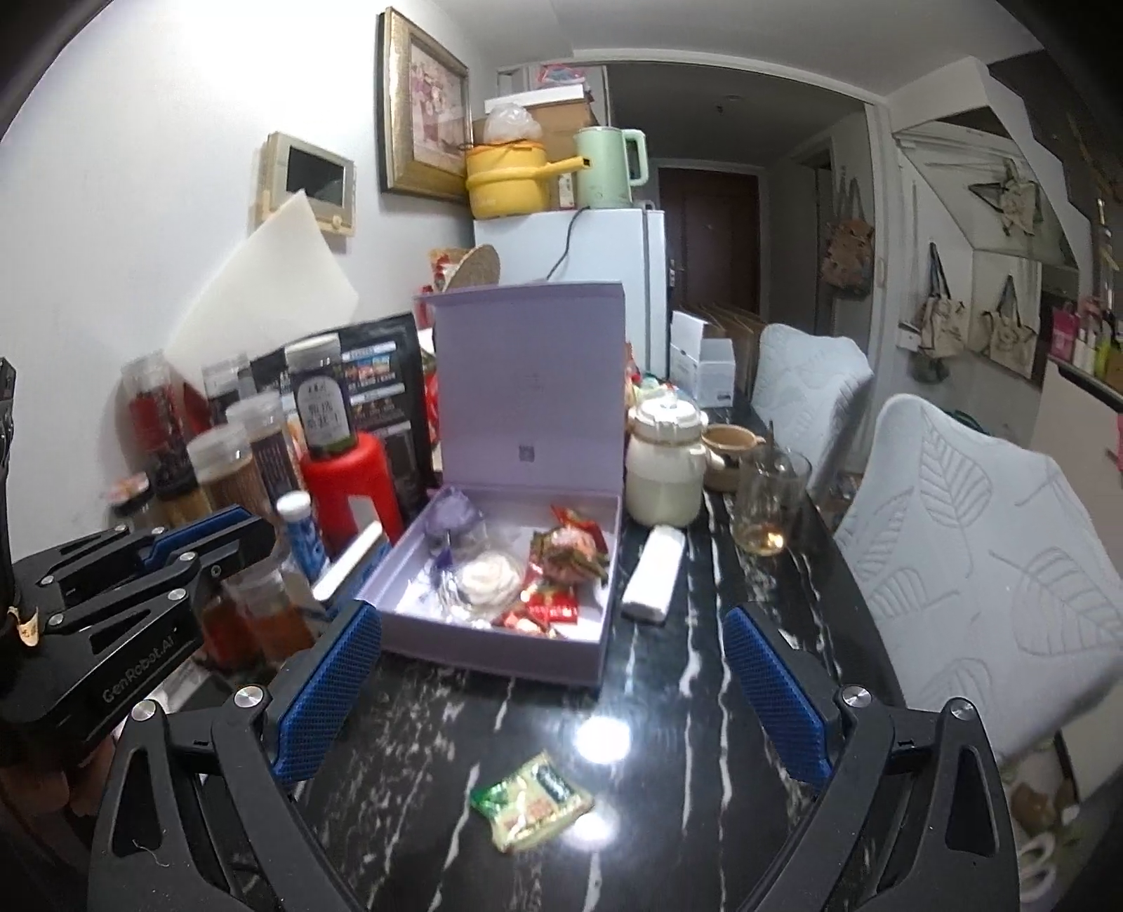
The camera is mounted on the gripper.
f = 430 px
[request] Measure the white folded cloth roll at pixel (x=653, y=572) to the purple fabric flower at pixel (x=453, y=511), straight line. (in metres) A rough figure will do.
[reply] The straight-line distance between the white folded cloth roll at pixel (x=653, y=572) and the purple fabric flower at pixel (x=453, y=511) is 0.23 metres.
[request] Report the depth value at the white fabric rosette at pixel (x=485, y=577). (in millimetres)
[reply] The white fabric rosette at pixel (x=485, y=577) appears at a camera distance of 417 millimetres.
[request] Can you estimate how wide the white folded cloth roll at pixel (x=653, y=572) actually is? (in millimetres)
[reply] The breadth of the white folded cloth roll at pixel (x=653, y=572) is about 43 millimetres.
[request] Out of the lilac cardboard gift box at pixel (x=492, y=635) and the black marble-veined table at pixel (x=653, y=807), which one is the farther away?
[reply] As for the lilac cardboard gift box at pixel (x=492, y=635) and the black marble-veined table at pixel (x=653, y=807), the farther away is the lilac cardboard gift box.
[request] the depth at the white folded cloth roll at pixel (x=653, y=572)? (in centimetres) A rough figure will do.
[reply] Along the camera's viewing axis, the white folded cloth roll at pixel (x=653, y=572) is 42 centimetres out.
